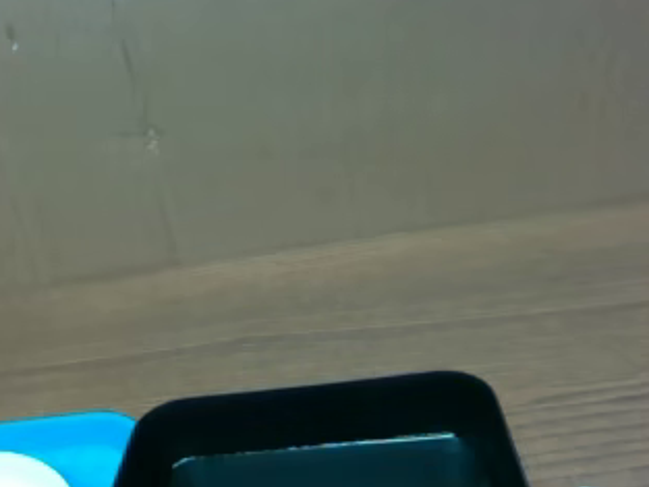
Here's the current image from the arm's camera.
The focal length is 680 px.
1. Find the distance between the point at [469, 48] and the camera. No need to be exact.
0.57m
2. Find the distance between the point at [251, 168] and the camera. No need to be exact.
0.60m
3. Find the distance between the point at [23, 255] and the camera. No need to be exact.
0.63m
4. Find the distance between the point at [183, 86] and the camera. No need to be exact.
0.58m
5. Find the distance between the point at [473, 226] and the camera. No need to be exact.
0.61m
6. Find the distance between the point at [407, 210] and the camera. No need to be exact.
0.62m
